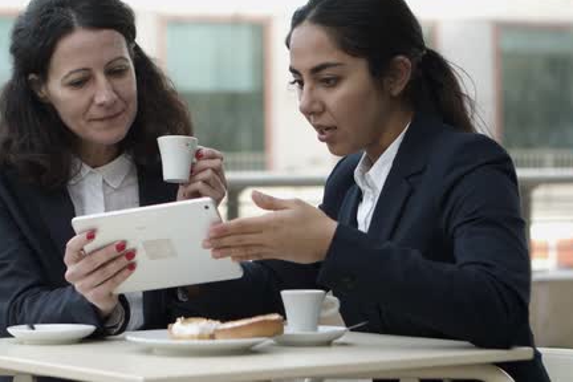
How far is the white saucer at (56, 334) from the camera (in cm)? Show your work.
Opposite edges: (7, 331), (94, 331)
True size ≈ 11.8 cm
Apparent size = 94 − 7 = 87 px
Focal length ≈ 2300 px
Distance from the camera = focal length × true size / apparent size = 2300 × 11.8 / 87 = 312.0 cm
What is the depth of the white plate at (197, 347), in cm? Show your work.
Opposite edges: (124, 334), (264, 346)
True size ≈ 17.6 cm
Apparent size = √((264 − 124)² + (346 − 334)²) = 141 px
Distance from the camera = focal length × true size / apparent size = 2300 × 17.6 / 141 = 287.1 cm
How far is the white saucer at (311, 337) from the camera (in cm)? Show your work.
Opposite edges: (276, 337), (344, 335)
True size ≈ 8.8 cm
Apparent size = √((344 − 276)² + (337 − 335)²) = 68 px
Distance from the camera = focal length × true size / apparent size = 2300 × 8.8 / 68 = 297.6 cm
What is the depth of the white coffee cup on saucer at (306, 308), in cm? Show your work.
Opposite edges: (283, 307), (338, 307)
True size ≈ 7.3 cm
Apparent size = 338 − 283 = 55 px
Distance from the camera = focal length × true size / apparent size = 2300 × 7.3 / 55 = 305.3 cm
